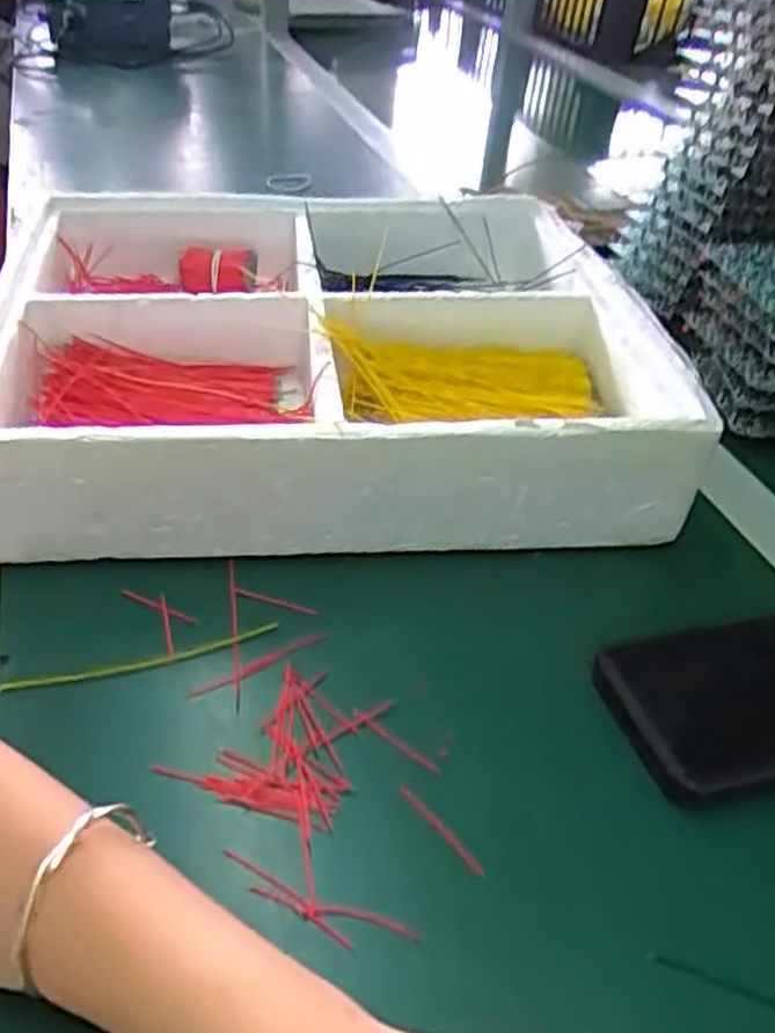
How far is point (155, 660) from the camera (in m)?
0.40
